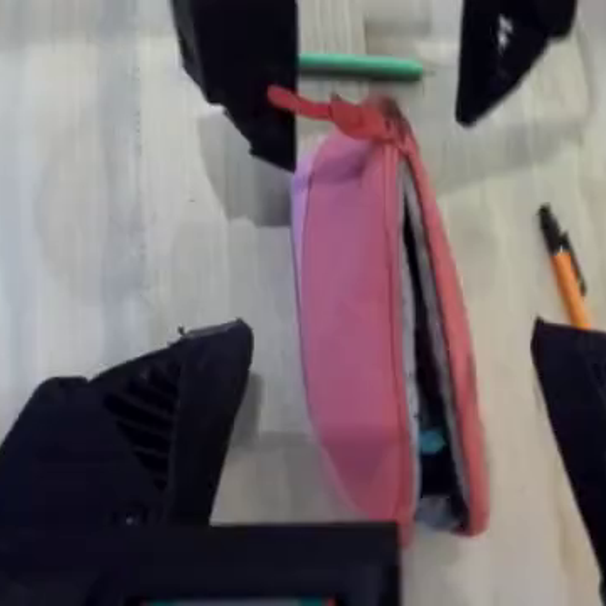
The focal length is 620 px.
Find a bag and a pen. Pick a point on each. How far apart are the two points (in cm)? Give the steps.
Bag: pixel (384, 318), depth ≈ 27.1 cm
Pen: pixel (559, 246), depth ≈ 39.9 cm
Difference in the image plane ≈ 12.0 cm
Depth difference = 39.9 - 27.1 = 12.8 cm
Total distance = sqrt(difference in the image plane^2 + depth difference^2) = sqrt(12.0^2 + 12.8^2) = 17.5 cm
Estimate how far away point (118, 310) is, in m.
0.341
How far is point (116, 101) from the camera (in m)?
0.357
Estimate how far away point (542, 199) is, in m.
0.411
